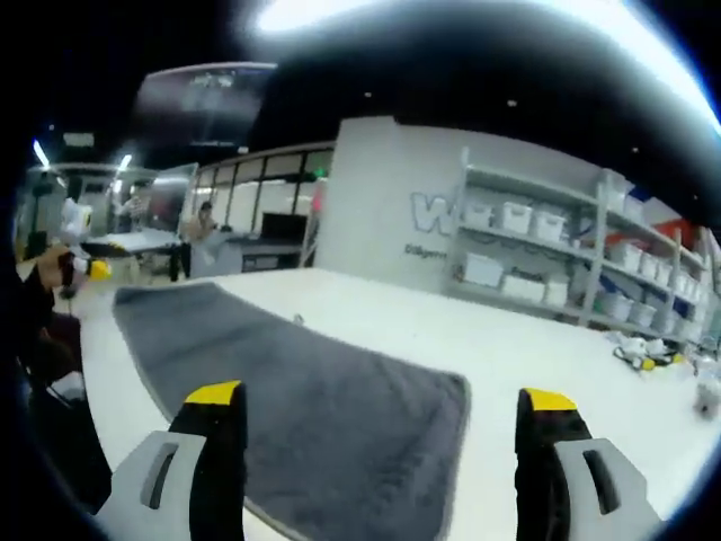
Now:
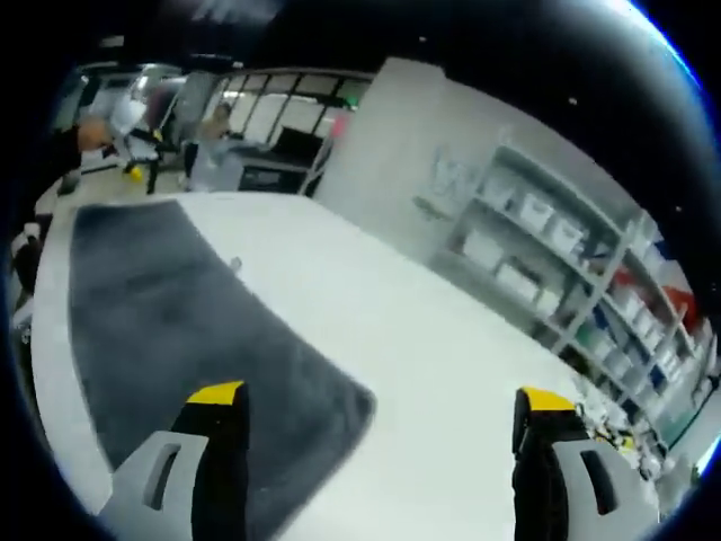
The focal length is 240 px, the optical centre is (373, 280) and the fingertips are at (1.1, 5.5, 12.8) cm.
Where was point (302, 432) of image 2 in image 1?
[428, 412]
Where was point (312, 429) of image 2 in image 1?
[433, 406]
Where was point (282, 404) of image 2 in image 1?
[398, 401]
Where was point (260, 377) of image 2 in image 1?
[370, 390]
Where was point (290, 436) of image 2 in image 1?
[420, 416]
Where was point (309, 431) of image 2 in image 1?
[431, 407]
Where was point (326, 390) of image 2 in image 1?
[426, 381]
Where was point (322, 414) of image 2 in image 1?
[433, 395]
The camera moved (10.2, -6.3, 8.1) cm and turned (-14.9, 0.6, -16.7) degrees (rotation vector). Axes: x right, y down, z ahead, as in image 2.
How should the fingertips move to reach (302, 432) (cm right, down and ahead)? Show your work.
In image 1: (428, 412)
Lens distortion: too large to triangulate
Estimated depth: about 21.4 cm
Right of the camera: about -7.8 cm
Down from the camera: about 16.5 cm
Offset = (right, down, depth) - fingertips = (-7.8, 16.5, 21.4) - (1.1, 5.5, 12.8) = (-8.9, 11.0, 8.6) cm
Between the fingers? no
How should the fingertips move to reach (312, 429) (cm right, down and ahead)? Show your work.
In image 1: (433, 406)
Lens distortion: too large to triangulate
Estimated depth: about 22.3 cm
Right of the camera: about -6.8 cm
Down from the camera: about 16.7 cm
Offset = (right, down, depth) - fingertips = (-6.8, 16.7, 22.3) - (1.1, 5.5, 12.8) = (-7.9, 11.2, 9.5) cm
Between the fingers? no
